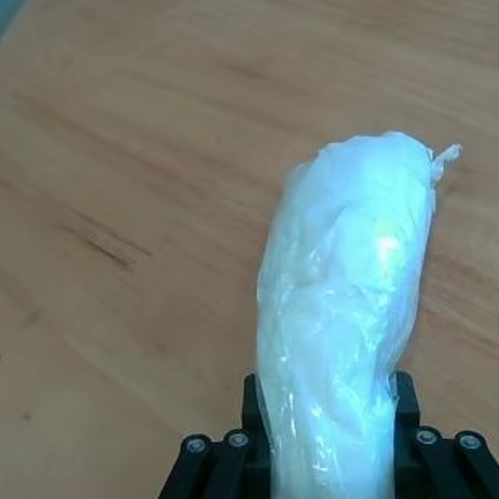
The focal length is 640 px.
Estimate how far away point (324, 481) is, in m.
0.136
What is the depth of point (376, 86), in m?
0.265
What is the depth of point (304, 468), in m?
0.139
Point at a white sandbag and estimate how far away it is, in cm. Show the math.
Pixel: (337, 288)
Opposite edges: (259, 306), (408, 334)
Size in pixels = √((408 - 259)² + (334 - 306)²) = 152 px
Real size ≈ 3.9 cm
Depth = focal length × real size / size in pixels = 640 × 3.9 / 152 = 16.4 cm
